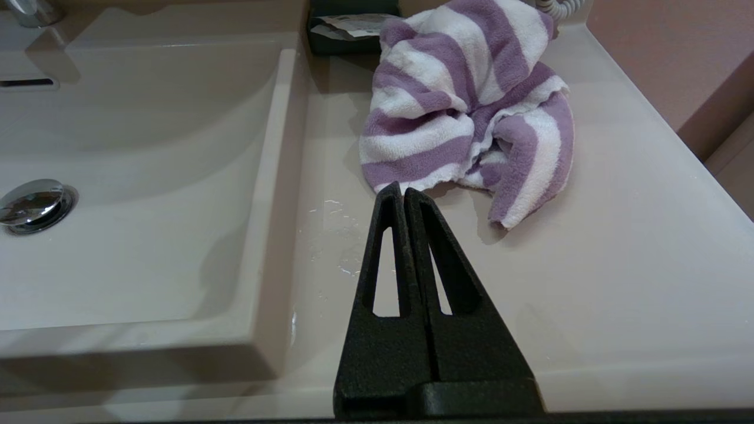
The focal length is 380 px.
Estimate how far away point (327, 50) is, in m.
0.429
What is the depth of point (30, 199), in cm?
39.8
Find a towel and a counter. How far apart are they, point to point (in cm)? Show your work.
Towel: pixel (465, 111), depth ≈ 32.0 cm
Counter: pixel (618, 265), depth ≈ 26.9 cm
Gap in the image plane ≈ 15.7 cm
Depth gap = 32.0 - 26.9 = 5.1 cm
Straight-line distance = sqrt(gap in the image plane^2 + depth gap^2) = sqrt(15.7^2 + 5.1^2) = 16.5 cm
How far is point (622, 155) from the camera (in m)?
0.334
